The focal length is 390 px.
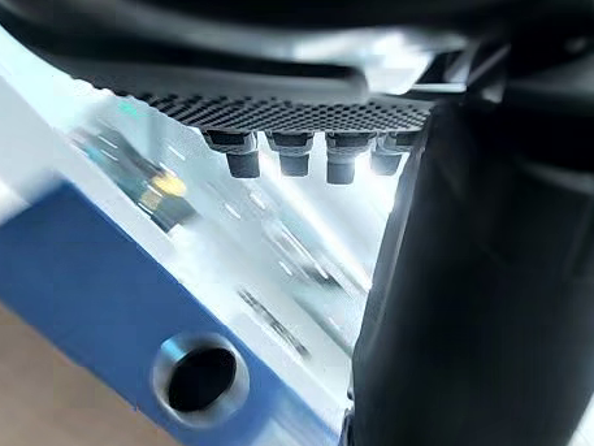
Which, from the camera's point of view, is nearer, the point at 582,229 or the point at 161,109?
the point at 582,229

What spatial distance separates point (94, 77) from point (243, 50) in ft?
0.08

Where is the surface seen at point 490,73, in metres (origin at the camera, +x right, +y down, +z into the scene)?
(0.025, -0.019, 0.049)

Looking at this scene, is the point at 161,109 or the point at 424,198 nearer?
the point at 424,198

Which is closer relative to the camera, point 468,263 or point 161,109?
point 468,263

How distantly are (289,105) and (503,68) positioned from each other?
1.27 inches

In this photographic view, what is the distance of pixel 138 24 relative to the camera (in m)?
0.05

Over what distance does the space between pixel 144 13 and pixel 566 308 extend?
61 mm

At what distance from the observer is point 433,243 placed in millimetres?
52

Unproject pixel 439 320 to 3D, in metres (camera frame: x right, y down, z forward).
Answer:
(0.020, 0.014, 0.053)

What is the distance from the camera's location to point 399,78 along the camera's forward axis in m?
0.05

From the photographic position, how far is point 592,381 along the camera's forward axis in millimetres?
49

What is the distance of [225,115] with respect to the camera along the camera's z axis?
0.08 meters

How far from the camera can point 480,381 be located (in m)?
0.05

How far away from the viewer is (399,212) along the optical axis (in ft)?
0.20

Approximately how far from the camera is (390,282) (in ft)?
0.19

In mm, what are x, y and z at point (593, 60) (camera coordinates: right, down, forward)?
(36, -20, 46)

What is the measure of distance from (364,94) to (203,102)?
0.090 feet

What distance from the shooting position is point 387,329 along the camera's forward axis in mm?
60

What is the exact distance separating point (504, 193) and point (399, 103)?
0.03 meters

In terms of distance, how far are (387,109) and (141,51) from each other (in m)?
0.04
